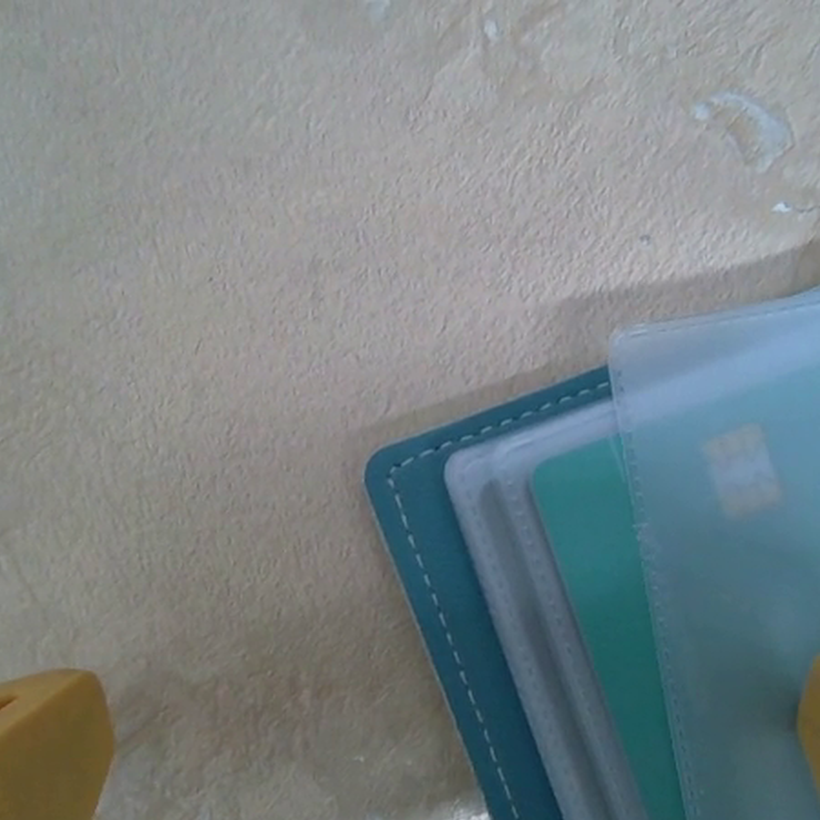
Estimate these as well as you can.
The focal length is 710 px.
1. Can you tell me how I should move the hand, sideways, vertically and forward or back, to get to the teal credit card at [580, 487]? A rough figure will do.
Right 17 millimeters, up 25 millimeters, forward 11 millimeters
